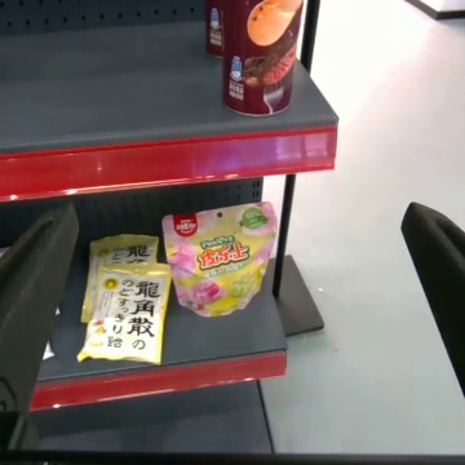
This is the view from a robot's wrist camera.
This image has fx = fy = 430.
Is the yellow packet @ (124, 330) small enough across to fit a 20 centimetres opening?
yes
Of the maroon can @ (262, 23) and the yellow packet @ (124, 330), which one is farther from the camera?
the yellow packet
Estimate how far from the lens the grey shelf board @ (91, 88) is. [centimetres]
Approximately 44.5 centimetres.
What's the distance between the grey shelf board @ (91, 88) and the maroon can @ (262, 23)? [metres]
I'd say 0.199 metres.
